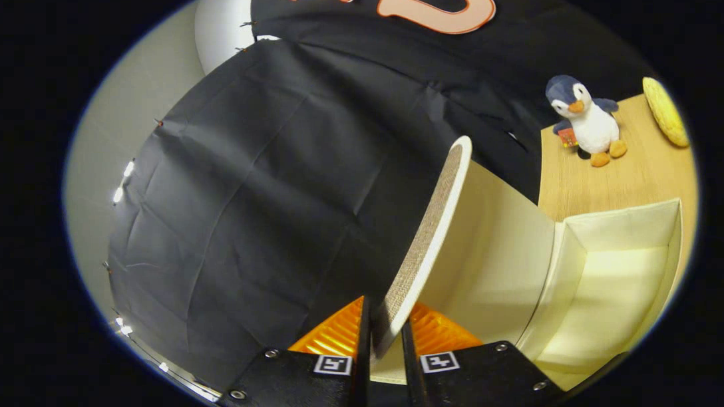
- the black cloth wall located at (x=249, y=213) depth from viewpoint: 633 millimetres
- the spot at pixel (x=271, y=234) distance from viewpoint: 626 millimetres
- estimated 3D distance, the black cloth wall located at (x=249, y=213) to the spot at pixel (x=271, y=234): 111 millimetres
- camera depth of the spot at pixel (x=397, y=167): 697 millimetres
- 3D distance between the spot at pixel (x=236, y=261) and the spot at pixel (x=516, y=250): 719 millimetres
- viewer distance to the spot at pixel (x=502, y=76): 495 millimetres
